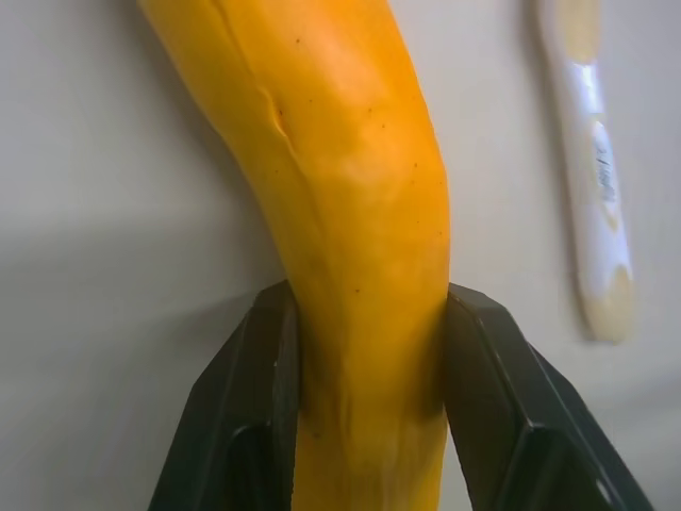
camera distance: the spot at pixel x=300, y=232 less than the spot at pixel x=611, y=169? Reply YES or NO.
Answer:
YES
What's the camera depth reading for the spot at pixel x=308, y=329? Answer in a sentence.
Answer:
I'd estimate 8.2 cm.
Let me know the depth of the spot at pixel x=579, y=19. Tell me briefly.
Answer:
Depth: 12.5 cm.
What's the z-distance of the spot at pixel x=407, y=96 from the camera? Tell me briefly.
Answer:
Approximately 7.7 cm.
